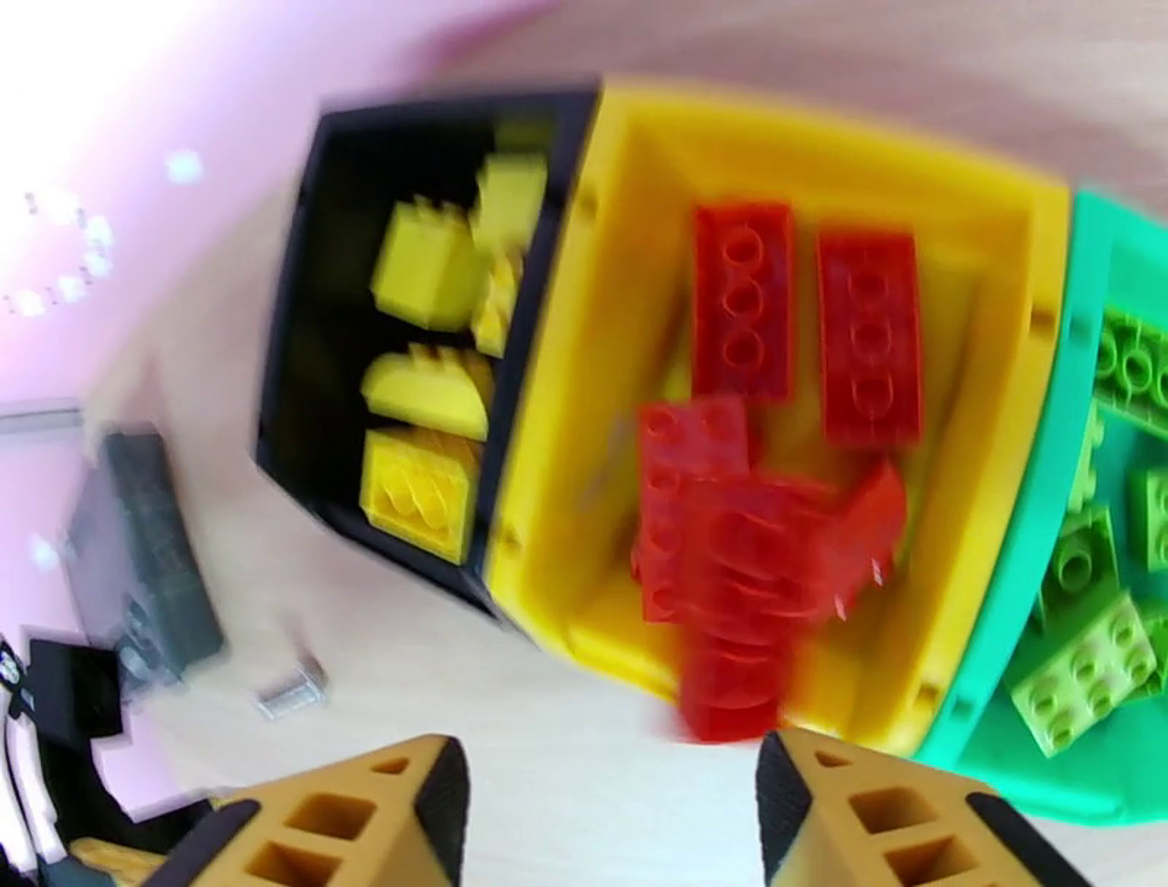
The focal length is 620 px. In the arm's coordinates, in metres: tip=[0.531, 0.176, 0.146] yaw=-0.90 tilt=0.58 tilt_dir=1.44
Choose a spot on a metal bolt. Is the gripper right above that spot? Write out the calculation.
Metal bolt: at (301, 690)
Spot straight below the gripper: (719, 633)
Error right in the picture ≈ -0.253 m
Error up in the picture ≈ -0.103 m
Picture right, in the arm's axes = (cos(yaw), sin(yaw)) = (cos(-0.90), sin(-0.90)) = (0.622, -0.783)
Picture up, in the arm's axes = (-sin(yaw), cos(yaw)) = (0.783, 0.622)
Move = error right · picture right + error up · picture up = -0.253 · (0.622, -0.783) + (-0.103) · (0.783, 0.622) = (-0.238, 0.134) m
Goal = tip + move = (0.531, 0.176) + (-0.238, 0.134) = (0.293, 0.310) m
Distance to move = √((-0.238)² + 0.134²) = 0.273 m
Lined up (within 0.02 m)? 0.273 ≥ 0.02, so no
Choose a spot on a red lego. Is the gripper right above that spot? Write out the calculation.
Red lego: at (743, 254)
Spot straight below the gripper: (719, 633)
Error right in the picture ≈ -0.002 m
Error up in the picture ≈ 0.105 m
Picture right, in the arm's axes = (cos(yaw), sin(yaw)) = (cos(-0.90), sin(-0.90)) = (0.622, -0.783)
Picture up, in the arm's axes = (-sin(yaw), cos(yaw)) = (0.783, 0.622)
Move = error right · picture right + error up · picture up = -0.002 · (0.622, -0.783) + 0.105 · (0.783, 0.622) = (0.081, 0.067) m
Goal = tip + move = (0.531, 0.176) + (0.081, 0.067) = (0.612, 0.243) m
Distance to move = √(0.081² + 0.067²) = 0.105 m
Lined up (within 0.02 m)? 0.105 ≥ 0.02, so no
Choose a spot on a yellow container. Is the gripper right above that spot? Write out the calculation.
Yellow container: at (987, 219)
Spot straight below the gripper: (719, 633)
Error right in the picture ≈ 0.070 m
Error up in the picture ≈ 0.106 m
Picture right, in the arm's axes = (cos(yaw), sin(yaw)) = (cos(-0.90), sin(-0.90)) = (0.622, -0.783)
Picture up, in the arm's axes = (-sin(yaw), cos(yaw)) = (0.783, 0.622)
Move = error right · picture right + error up · picture up = 0.070 · (0.622, -0.783) + 0.106 · (0.783, 0.622) = (0.127, 0.011) m
Goal = tip + move = (0.531, 0.176) + (0.127, 0.011) = (0.658, 0.187) m
Distance to move = √(0.127² + 0.011²) = 0.127 m
Lined up (within 0.02 m)? 0.127 ≥ 0.02, so no
